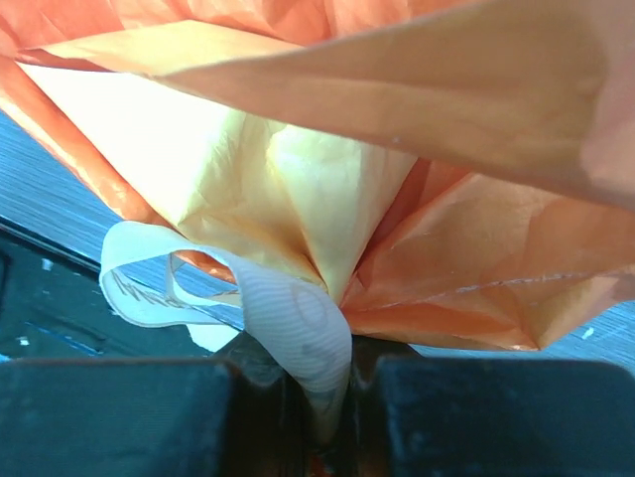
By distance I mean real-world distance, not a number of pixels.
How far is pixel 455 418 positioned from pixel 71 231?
37.2cm

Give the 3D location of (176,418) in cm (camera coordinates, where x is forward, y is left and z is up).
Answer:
(3.2, 1.1, -1.4)

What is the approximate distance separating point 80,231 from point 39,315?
8.8cm

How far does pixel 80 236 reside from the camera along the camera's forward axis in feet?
1.118

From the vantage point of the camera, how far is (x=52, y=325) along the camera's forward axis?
0.362 meters

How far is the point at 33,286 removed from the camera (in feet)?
1.180

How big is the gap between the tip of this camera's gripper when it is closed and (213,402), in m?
0.117

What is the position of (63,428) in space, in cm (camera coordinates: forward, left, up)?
(3.2, 1.9, -1.4)

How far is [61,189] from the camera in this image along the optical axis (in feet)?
1.111

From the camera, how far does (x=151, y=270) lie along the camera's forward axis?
328 mm

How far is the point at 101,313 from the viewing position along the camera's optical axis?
0.347 meters

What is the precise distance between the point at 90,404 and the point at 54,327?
390mm

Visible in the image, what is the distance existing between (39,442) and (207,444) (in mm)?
12

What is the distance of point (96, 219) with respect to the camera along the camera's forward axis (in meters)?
0.335

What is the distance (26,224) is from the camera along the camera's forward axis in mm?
353

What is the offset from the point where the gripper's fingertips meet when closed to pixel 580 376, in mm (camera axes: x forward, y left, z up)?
(-116, -19, 6)

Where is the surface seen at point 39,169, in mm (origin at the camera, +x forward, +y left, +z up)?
(341, 217, 54)

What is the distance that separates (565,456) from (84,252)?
1.220 feet

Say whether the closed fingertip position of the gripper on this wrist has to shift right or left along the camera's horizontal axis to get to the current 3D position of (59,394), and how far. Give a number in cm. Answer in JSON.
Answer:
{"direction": "left", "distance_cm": 2.3}

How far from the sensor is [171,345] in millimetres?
341

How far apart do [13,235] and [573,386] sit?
425mm
